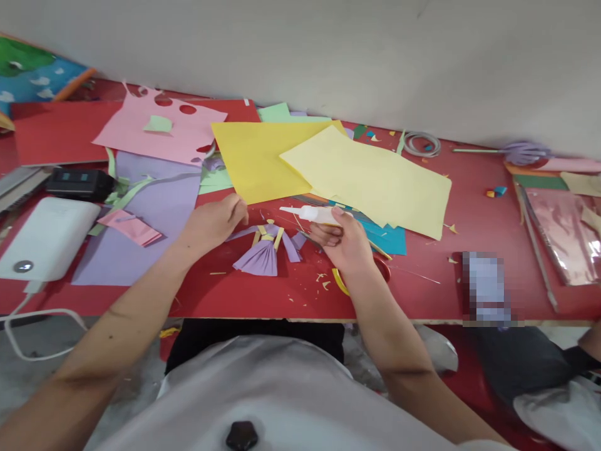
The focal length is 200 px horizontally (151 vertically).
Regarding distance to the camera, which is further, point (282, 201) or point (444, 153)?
point (444, 153)

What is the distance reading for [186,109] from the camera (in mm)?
346

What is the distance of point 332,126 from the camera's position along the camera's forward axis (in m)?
0.446

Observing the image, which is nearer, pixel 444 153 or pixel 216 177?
pixel 216 177

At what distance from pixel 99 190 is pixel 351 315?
18.57 inches

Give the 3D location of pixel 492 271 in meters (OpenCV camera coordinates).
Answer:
(0.391, 0.126, 0.458)

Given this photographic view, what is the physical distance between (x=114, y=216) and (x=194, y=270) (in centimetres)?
16.8

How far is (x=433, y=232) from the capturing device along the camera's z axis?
44.1 centimetres

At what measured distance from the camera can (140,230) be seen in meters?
0.285

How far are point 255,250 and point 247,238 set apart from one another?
4.2 cm

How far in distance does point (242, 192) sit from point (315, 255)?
0.197 m

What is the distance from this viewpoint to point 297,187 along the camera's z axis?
378mm

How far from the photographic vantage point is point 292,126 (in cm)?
40.9

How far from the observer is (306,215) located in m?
0.261

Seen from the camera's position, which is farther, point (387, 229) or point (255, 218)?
point (387, 229)

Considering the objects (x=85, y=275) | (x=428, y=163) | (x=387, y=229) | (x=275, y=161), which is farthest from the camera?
(x=428, y=163)

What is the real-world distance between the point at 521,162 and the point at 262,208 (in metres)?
0.691

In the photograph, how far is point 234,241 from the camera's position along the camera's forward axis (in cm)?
32.5

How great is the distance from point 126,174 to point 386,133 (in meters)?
0.564

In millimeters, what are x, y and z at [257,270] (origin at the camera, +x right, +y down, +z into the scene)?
(-66, 90, 289)

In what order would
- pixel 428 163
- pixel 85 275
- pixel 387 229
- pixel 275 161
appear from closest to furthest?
pixel 85 275 → pixel 275 161 → pixel 387 229 → pixel 428 163

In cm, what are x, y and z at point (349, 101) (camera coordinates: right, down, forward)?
(10.0, -34.5, 42.2)

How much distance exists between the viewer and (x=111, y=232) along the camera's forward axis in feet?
0.905
